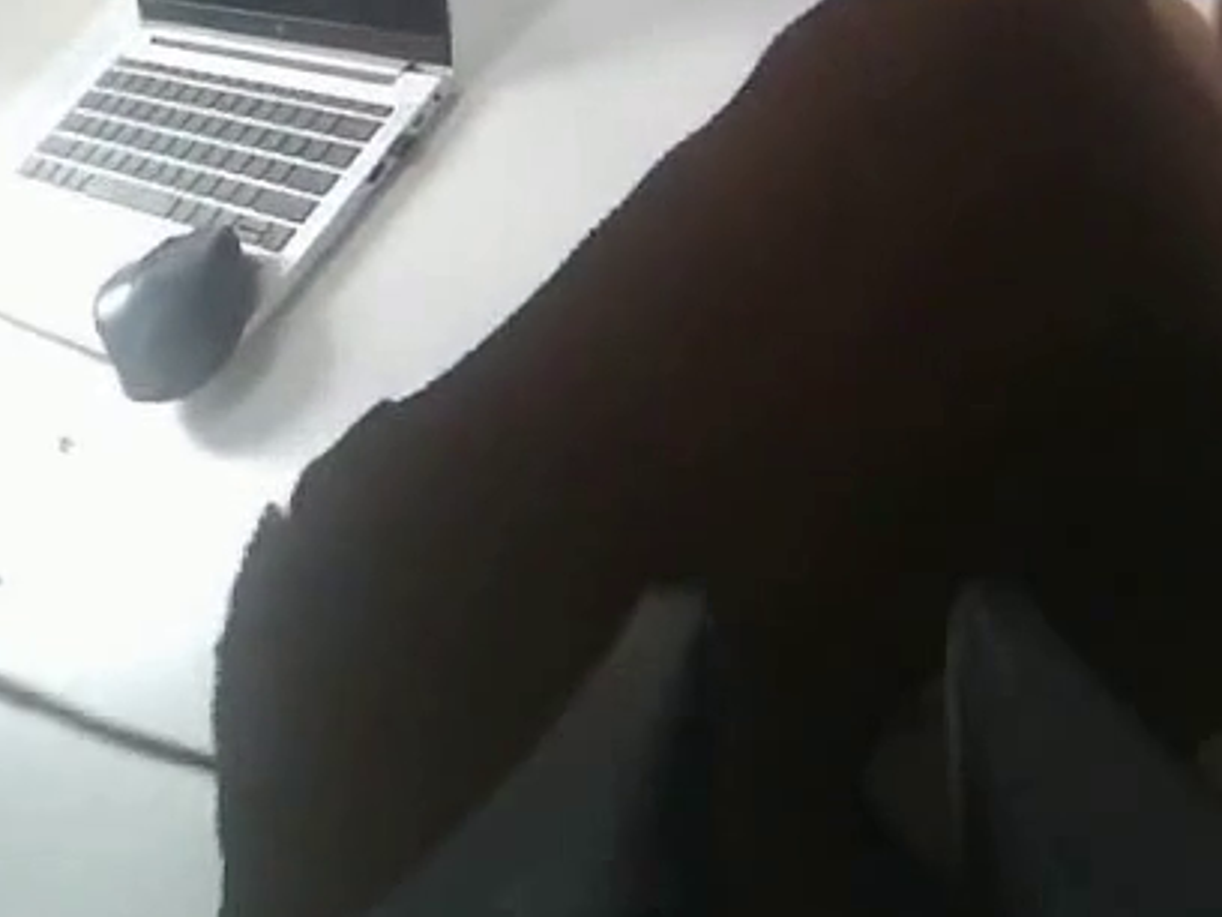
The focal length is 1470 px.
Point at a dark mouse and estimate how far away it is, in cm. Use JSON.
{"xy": [175, 313], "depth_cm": 69.3}
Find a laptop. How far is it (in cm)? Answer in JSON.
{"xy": [280, 67], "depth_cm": 85.5}
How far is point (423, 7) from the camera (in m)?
0.788
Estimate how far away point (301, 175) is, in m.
0.780
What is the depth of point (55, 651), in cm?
62.4
